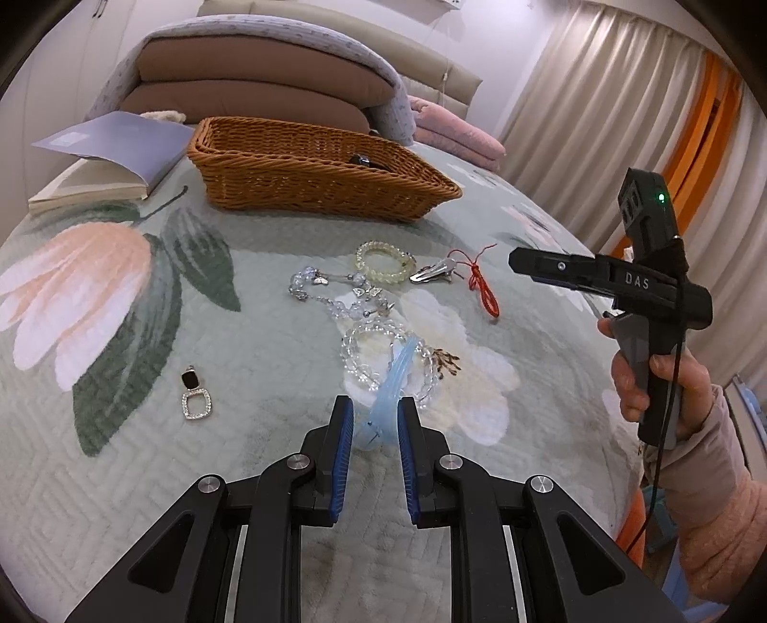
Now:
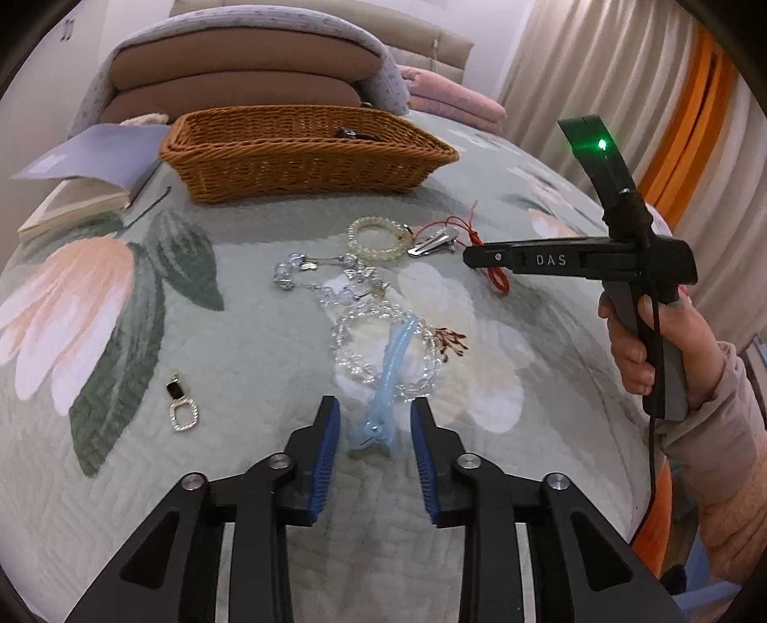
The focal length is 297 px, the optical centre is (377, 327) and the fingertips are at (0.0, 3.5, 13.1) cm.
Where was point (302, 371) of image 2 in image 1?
[313, 375]
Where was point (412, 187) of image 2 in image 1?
[415, 218]
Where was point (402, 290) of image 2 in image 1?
[404, 312]
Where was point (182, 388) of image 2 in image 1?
[197, 378]
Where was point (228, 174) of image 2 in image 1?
[251, 183]
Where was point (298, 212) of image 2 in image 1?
[311, 229]
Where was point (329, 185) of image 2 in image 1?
[340, 208]
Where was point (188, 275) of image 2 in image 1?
[206, 275]
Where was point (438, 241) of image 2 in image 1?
[437, 271]
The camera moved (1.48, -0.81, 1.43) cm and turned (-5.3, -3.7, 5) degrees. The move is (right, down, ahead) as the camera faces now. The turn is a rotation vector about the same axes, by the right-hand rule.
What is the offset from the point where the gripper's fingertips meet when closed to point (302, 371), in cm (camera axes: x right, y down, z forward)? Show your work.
In image 1: (313, 375)
Lens distortion: small
With the camera's turn undone = (313, 375) rotated by (5.3, 3.7, -5) degrees = (337, 351)
Disparity in x = 337 - 302 = 35 px
Pixels from centre = 337 - 377 = -40 px
Depth = (focal length * move right - pixels from centre * move ahead) / disparity = (297 * 1.48 - (-40) * 1.43) / 35 = (439.56 - (-57.2)) / 35 = 496.76 / 35 = 14.2 cm
Right of the camera = (x - centre x) * depth / focal length = (302 - 377) * 14.2 / 297 = -3.6 cm
Down from the camera = (y - centre y) * depth / focal length = (371 - 327) * 14.2 / 297 = 2.1 cm
From the fingertips = (right, down, depth) - fingertips = (-3.6, 2.1, 14.2) - (0.0, 3.5, 13.1) = (-3.6, -1.4, 1.1) cm
Between the fingers? maybe
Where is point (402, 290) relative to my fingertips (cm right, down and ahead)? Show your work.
In image 1: (404, 312)
Lens distortion: small
With the camera's turn undone = (404, 312) rotated by (5.3, 3.7, -5) degrees = (421, 281)
Disparity in x = 421 - 402 = 19 px
Pixels from centre = 421 - 377 = 44 px
Depth = (focal length * move right - pixels from centre * move ahead) / disparity = (297 * 1.48 - 44 * 1.43) / 19 = (439.56 - 62.92) / 19 = 376.64 / 19 = 19.8 cm
Right of the camera = (x - centre x) * depth / focal length = (402 - 377) * 19.8 / 297 = 1.7 cm
Down from the camera = (y - centre y) * depth / focal length = (290 - 327) * 19.8 / 297 = -2.5 cm
From the fingertips = (right, down, depth) - fingertips = (1.7, -2.5, 19.8) - (0.0, 3.5, 13.1) = (1.7, -6.0, 6.7) cm
Between the fingers? no
